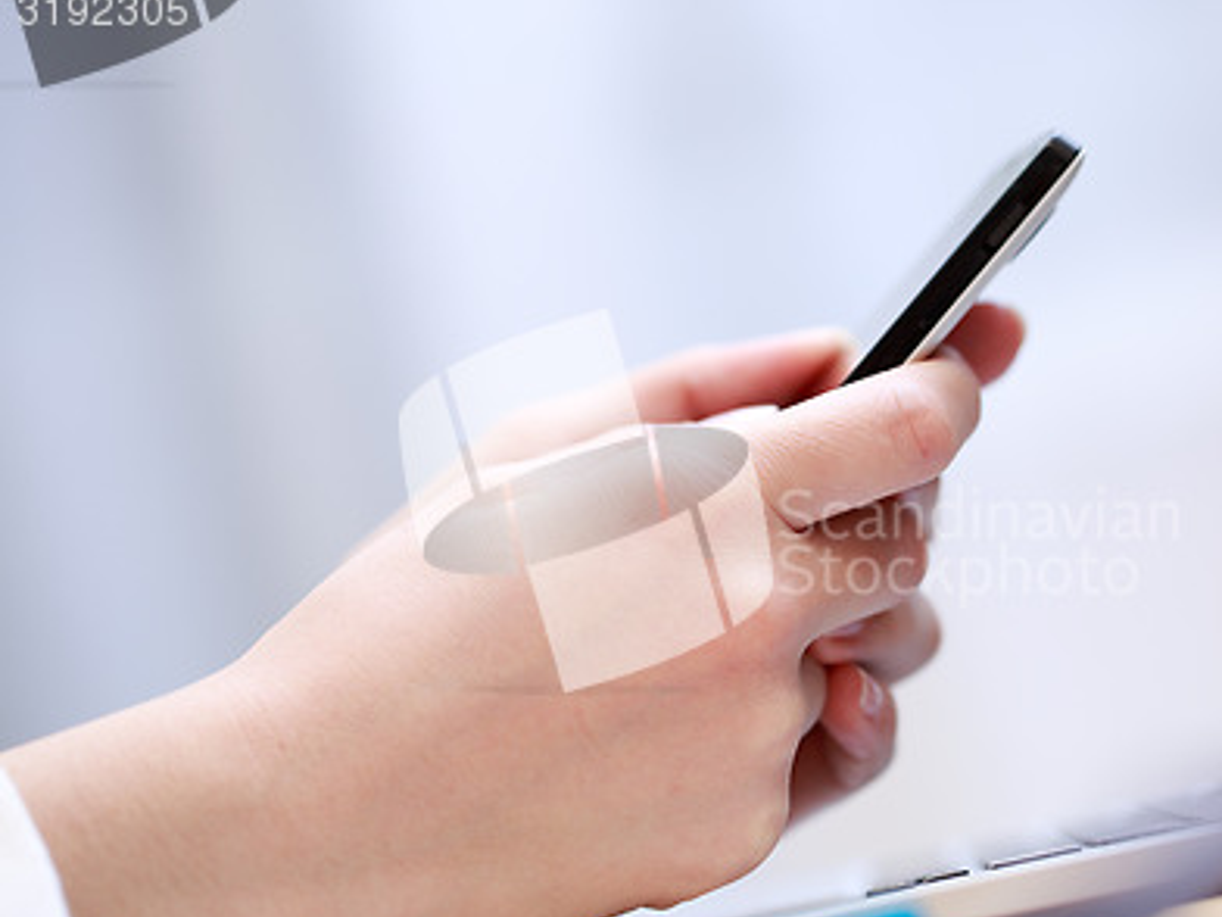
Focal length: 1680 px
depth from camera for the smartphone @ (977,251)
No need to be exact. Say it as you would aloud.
three hundred thirty-eight millimetres
